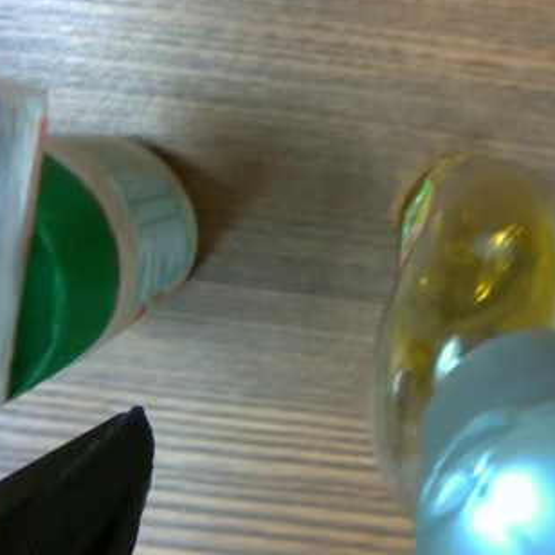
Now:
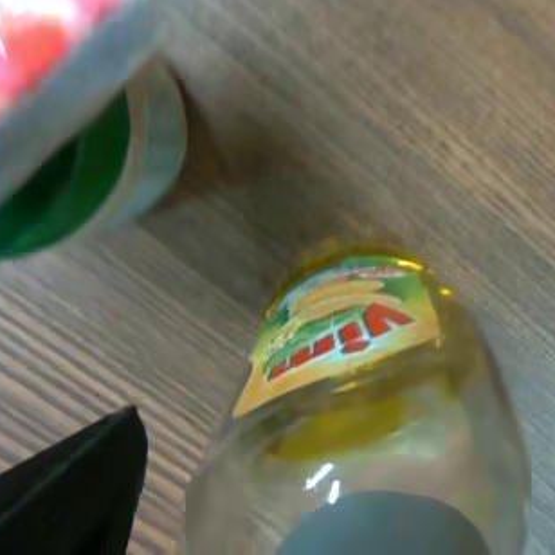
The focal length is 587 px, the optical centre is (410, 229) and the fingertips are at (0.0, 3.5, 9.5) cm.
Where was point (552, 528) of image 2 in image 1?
out of view
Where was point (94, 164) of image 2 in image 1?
[80, 248]
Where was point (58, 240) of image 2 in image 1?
[109, 326]
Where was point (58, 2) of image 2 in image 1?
out of view
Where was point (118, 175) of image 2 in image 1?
[115, 248]
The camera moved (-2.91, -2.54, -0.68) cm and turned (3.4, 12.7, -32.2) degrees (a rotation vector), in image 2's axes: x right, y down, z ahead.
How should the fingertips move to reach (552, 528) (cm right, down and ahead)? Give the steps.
Match in image 1: out of view, so can't triangulate
Depth by eye ≈ 23.4 cm
Right of the camera ≈ 5.7 cm
Down from the camera ≈ 12.1 cm
Offset = (right, down, depth) − fingertips = (5.7, 12.1, 23.4) − (0.0, 3.5, 9.5) = (5.7, 8.6, 13.9) cm
Between the fingers? no
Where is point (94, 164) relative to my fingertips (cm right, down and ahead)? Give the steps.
Match in image 1: (80, 248)
Lens distortion: small
Corrected for the turn = (80, 248) rotated by (-3.4, -12.7, 32.2) degrees = (-69, 40)
Shift in x = -69 − 94 = -163 px
Pixels from centre = -69 − 410 = -479 px
Depth = (focal length × move right − pixels from centre × move ahead) / shift = (587 × (-2.91) − (-479) × (-0.68)) / (-163) = (-1708.17 − 325.72) / (-163) = -2033.89 / (-163) = 12.5 cm
Right of the camera = (x − centre x) × depth / focal length = (94 − 410) × 12.5 / 587 = -6.7 cm
Down from the camera = (y − centre y) × depth / focal length = (164 − 229) × 12.5 / 587 = -1.4 cm
Offset = (right, down, depth) − fingertips = (-6.7, -1.4, 12.5) − (0.0, 3.5, 9.5) = (-6.7, -4.9, 3.0) cm
Between the fingers? no
